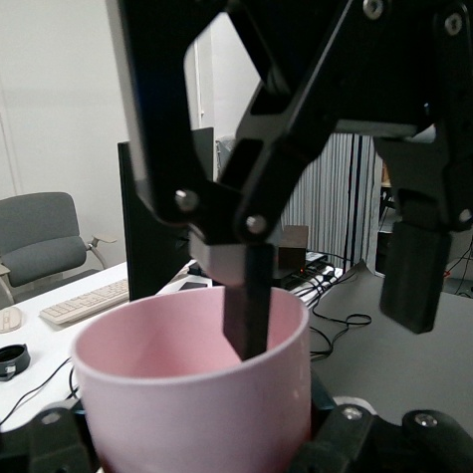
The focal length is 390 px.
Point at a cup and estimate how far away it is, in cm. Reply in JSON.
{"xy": [176, 407], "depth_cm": 9.0}
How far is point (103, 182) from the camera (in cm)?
248.8
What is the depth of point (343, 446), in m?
0.091
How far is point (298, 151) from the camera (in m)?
0.105
